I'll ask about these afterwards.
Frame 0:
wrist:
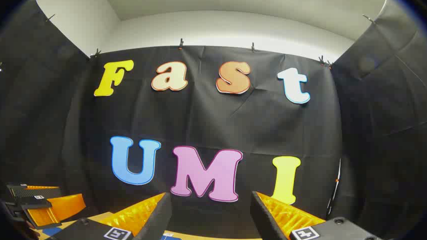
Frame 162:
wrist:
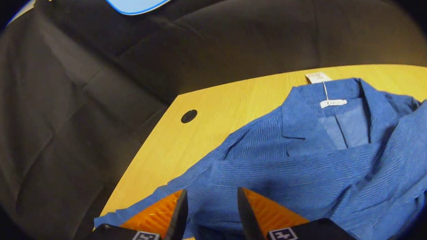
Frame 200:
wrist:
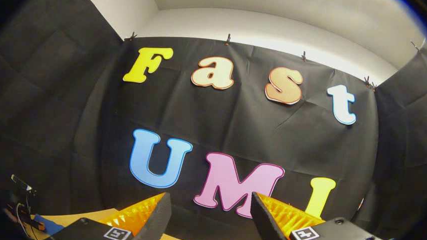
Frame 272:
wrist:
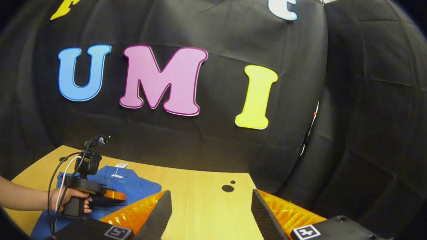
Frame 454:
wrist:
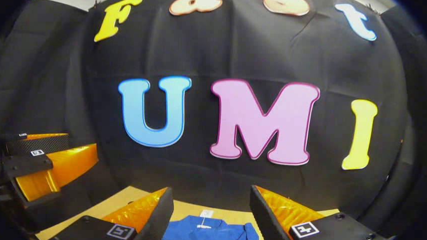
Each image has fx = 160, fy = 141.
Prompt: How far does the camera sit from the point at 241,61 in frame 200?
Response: about 0.908 m

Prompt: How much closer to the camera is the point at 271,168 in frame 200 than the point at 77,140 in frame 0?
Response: 0.188 m

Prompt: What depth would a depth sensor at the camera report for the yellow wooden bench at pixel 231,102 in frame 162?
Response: about 0.418 m

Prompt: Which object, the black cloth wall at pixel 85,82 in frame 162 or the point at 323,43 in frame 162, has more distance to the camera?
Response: the black cloth wall at pixel 85,82 in frame 162

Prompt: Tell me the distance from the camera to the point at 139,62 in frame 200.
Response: about 0.986 m

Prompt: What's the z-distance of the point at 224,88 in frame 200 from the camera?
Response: about 0.839 m

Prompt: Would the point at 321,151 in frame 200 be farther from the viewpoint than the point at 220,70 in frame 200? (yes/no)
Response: no

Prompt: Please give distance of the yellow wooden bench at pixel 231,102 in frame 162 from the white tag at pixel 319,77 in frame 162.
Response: about 0.244 m

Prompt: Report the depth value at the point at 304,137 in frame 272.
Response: about 0.770 m

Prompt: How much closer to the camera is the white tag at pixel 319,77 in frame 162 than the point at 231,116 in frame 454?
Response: 0.216 m

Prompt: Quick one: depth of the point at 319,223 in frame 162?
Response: about 0.056 m

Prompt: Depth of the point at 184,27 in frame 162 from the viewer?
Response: about 0.346 m

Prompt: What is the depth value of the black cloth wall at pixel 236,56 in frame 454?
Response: about 0.511 m

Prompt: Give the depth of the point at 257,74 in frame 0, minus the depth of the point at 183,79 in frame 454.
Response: 0.371 m

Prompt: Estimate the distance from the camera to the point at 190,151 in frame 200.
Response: about 0.740 m

